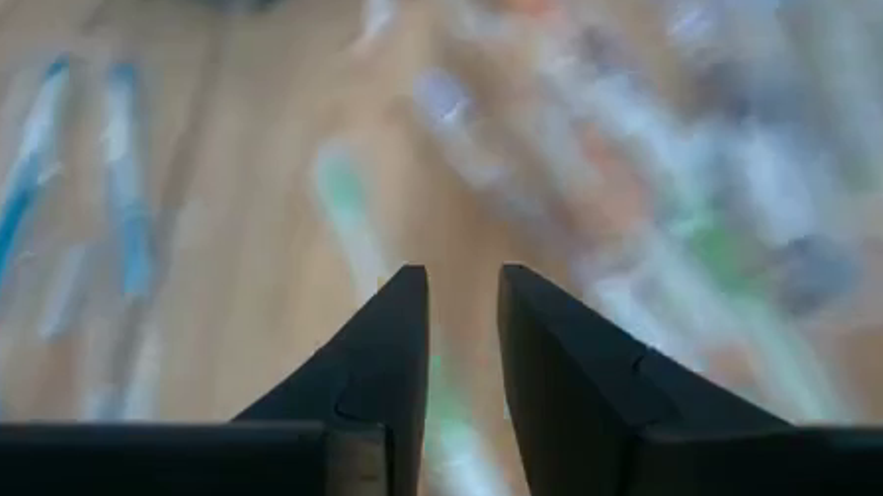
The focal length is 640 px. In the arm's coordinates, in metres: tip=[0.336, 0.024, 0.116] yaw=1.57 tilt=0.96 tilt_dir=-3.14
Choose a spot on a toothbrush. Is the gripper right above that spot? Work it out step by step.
Toothbrush: at (34, 166)
Going straight down, the gripper lands at: (450, 455)
Gap right in the picture: about -0.171 m
Gap up in the picture: about 0.111 m
Picture right, in the arm's axes = (cos(yaw), sin(yaw)) = (cos(1.57), sin(1.57)) = (0.001, 1.000)
Picture up, in the arm's axes = (-sin(yaw), cos(yaw)) = (-1.000, 0.001)
Move = gap right * picture right + gap up * picture up = -0.171 * (0.001, 1.000) + 0.111 * (-1.000, 0.001) = (-0.111, -0.171) m
Goal = tip + move = (0.336, 0.024) + (-0.111, -0.171) = (0.225, -0.147) m
Distance to move = sqrt((-0.111)^2 + (-0.171)^2) = 0.204 m
Lined up (within 0.02 m)? 0.204 >= 0.02, so no
